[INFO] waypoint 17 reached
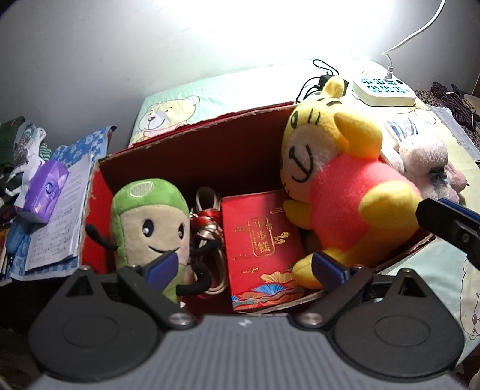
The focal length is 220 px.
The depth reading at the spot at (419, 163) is 22.6 centimeters.
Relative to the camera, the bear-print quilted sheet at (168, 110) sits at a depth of 48.1 centimeters.
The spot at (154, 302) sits 6.6 centimeters from the camera.
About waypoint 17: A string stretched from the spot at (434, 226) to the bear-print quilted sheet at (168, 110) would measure 53.8 centimeters.
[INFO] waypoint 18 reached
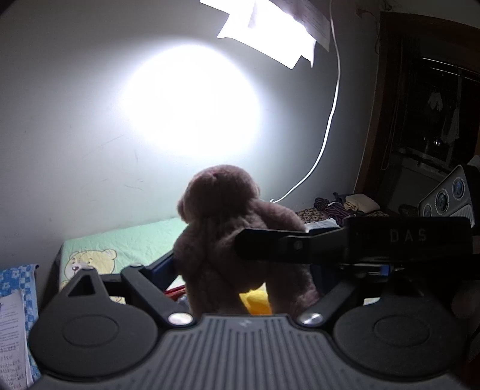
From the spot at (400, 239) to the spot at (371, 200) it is 144.6 centimeters.
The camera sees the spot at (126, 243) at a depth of 54.7 centimeters.
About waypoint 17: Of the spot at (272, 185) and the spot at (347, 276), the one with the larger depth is the spot at (272, 185).
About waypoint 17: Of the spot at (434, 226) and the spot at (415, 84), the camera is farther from the spot at (415, 84).
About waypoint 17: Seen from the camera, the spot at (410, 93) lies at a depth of 40.1 centimeters.
